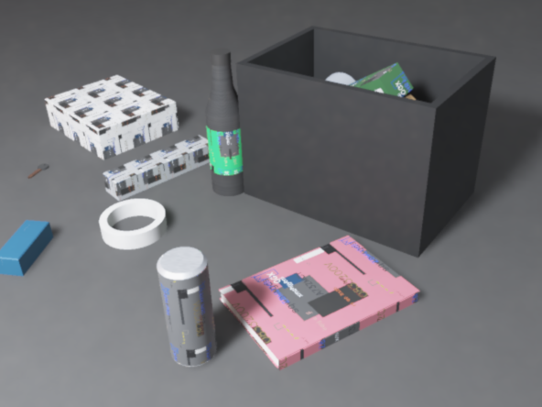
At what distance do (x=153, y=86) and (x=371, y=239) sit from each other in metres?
0.73

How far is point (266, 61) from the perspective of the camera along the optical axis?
3.029ft

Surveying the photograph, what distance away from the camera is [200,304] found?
65.0cm

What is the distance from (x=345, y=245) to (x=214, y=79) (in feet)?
1.01

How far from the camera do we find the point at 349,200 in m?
0.87

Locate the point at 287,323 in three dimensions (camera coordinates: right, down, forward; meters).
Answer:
(0.020, 0.140, 0.728)

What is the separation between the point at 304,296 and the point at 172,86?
0.78m

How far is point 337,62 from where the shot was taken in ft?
3.30

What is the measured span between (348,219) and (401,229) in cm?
8.2

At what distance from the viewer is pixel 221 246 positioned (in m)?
0.88

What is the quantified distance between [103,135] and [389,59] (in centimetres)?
51.0

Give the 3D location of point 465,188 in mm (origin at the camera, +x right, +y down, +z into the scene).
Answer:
(290, -23, 936)

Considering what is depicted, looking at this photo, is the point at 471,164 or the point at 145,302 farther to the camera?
the point at 471,164

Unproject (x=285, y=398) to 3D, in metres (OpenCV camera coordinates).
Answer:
(0.015, 0.205, 0.657)

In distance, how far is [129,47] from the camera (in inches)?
64.71

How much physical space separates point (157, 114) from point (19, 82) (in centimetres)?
51.1

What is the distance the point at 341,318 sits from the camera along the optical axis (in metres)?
0.73

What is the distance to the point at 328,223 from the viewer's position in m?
0.92

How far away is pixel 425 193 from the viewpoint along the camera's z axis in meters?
0.79
